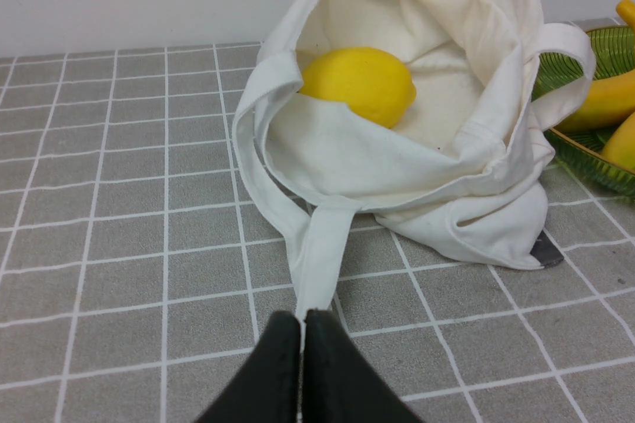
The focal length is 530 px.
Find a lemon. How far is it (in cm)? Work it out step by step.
Pixel: (357, 77)
Edge pixels: (313, 60), (413, 100)
Span in the image = sqrt((413 - 313)**2 + (100 - 60)**2) = 108 px
True span ~ 7.8 cm
Distance = focal length * true span / span in the image = 530 * 7.8 / 108 = 38.3 cm
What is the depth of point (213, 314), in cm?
28.6
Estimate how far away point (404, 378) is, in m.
0.260
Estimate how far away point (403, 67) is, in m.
0.375
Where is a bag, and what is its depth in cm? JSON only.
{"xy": [441, 172], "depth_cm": 29.2}
